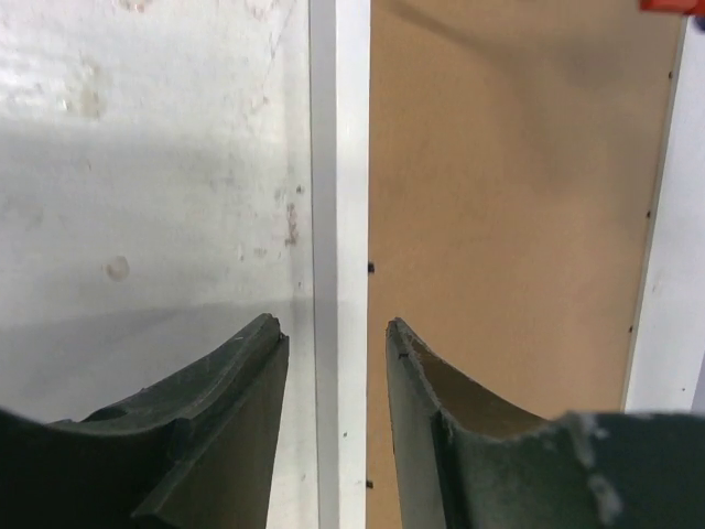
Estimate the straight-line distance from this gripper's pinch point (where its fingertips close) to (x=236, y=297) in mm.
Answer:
39

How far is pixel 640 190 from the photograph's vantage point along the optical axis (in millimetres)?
369

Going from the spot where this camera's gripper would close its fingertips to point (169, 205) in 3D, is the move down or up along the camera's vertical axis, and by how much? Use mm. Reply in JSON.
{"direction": "up", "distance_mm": 37}

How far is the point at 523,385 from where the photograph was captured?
0.302m

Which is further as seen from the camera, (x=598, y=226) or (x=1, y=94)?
(x=598, y=226)

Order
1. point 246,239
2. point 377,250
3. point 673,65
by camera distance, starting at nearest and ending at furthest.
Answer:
1. point 246,239
2. point 377,250
3. point 673,65

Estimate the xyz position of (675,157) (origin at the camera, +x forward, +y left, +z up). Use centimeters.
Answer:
(42.6, -28.9, 9.6)

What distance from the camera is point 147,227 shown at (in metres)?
0.143

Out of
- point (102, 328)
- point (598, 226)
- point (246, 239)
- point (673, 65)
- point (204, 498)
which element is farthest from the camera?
point (673, 65)

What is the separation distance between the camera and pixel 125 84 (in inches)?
5.17

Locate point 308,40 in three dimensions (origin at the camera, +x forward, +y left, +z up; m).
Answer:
(0.166, 0.015, 0.078)

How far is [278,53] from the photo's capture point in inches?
6.28

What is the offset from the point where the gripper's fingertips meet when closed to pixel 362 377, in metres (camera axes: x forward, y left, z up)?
(0.059, -0.011, -0.031)

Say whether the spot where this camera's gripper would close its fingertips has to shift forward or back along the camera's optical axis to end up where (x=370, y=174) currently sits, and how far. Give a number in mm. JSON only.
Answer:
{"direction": "forward", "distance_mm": 39}

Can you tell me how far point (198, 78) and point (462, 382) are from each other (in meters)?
0.117

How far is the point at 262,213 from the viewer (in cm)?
16.7

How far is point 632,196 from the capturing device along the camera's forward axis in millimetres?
361

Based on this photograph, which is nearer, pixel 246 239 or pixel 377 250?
pixel 246 239

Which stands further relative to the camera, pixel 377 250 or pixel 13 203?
pixel 377 250

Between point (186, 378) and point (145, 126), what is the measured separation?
8.1 cm

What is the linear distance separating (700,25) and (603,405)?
32.9cm

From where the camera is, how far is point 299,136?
0.171 meters

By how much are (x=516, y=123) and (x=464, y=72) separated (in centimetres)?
4.9

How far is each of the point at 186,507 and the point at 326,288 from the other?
0.128 m

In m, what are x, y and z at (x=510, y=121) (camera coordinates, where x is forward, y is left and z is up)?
(0.238, -0.079, 0.071)

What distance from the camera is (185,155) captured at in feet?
0.479

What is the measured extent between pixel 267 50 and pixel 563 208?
0.211 metres
